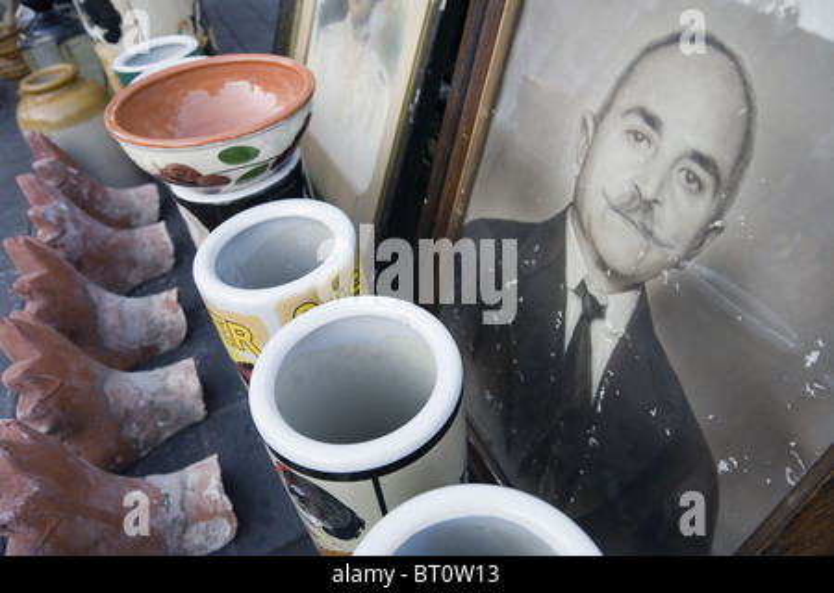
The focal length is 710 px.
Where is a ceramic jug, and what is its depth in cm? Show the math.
Pixel: (75, 123)
Edge pixels: (32, 73), (132, 184)
Size in the image = √((132 − 32)² + (184 − 73)²) = 149 px
Real size ≈ 17.0 cm
Depth = focal length × real size ÷ size in the image = 710 × 17.0 ÷ 149 = 81.0 cm
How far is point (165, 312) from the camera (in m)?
0.66
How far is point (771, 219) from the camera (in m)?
0.28
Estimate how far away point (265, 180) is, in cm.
48.3
